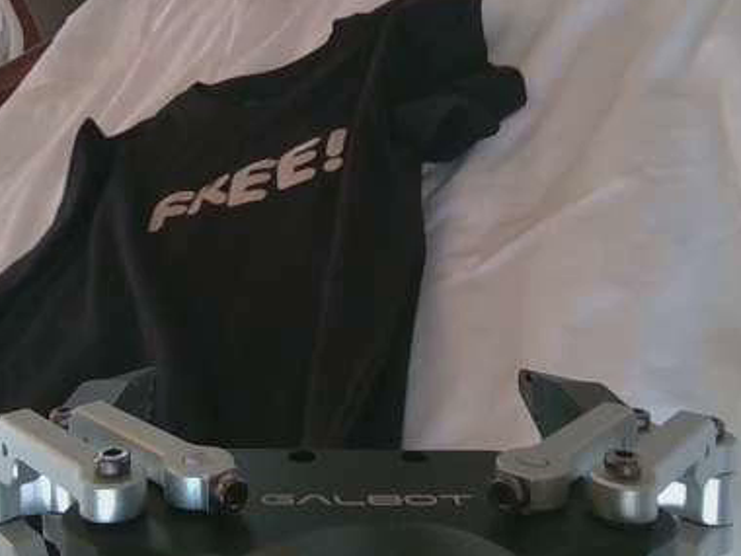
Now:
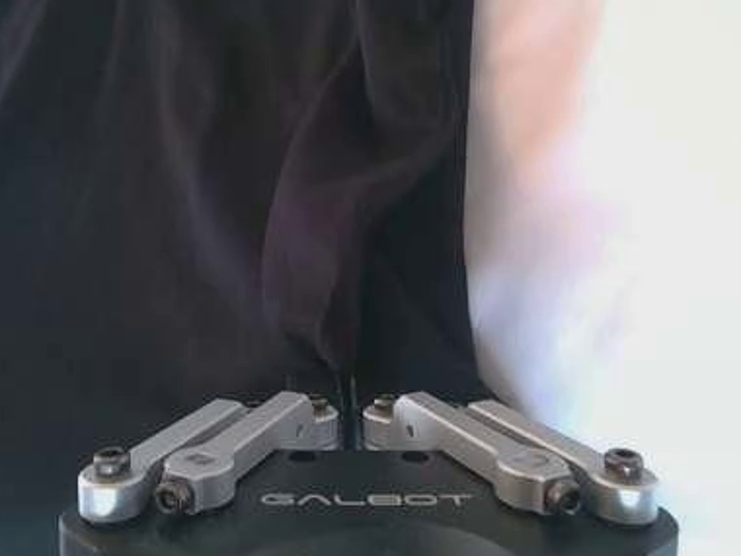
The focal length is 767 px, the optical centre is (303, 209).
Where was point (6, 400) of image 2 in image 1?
out of view
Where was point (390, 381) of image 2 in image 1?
out of view
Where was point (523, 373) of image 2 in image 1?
out of view
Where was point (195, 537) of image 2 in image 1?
on the gripper
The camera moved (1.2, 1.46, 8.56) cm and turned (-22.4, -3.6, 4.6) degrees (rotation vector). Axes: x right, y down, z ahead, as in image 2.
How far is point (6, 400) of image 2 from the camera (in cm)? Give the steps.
Match in image 1: out of view, so can't triangulate
Estimated depth ≈ 30.5 cm
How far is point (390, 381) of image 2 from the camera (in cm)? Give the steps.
Match in image 1: out of view, so can't triangulate
Estimated depth ≈ 21.9 cm
